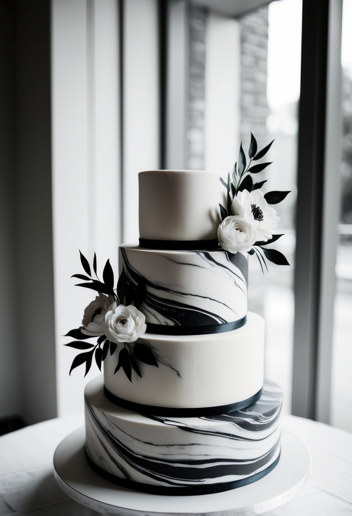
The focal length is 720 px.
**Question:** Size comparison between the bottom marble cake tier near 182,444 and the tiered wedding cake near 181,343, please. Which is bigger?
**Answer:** The tiered wedding cake

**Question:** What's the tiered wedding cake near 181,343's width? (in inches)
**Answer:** 11.7 inches

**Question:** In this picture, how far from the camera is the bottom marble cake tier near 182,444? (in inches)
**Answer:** 42.2 inches

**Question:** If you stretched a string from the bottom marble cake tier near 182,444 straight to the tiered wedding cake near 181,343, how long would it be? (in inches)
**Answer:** 5.9 inches

